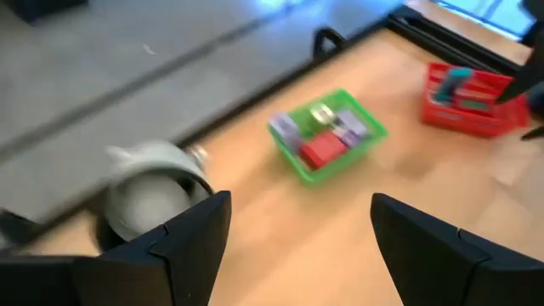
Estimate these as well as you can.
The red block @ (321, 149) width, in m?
0.043 m
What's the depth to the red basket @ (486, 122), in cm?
44.1 cm
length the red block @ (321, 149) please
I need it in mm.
61 mm
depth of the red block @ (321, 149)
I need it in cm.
39.8 cm
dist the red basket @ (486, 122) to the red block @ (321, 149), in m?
0.283 m
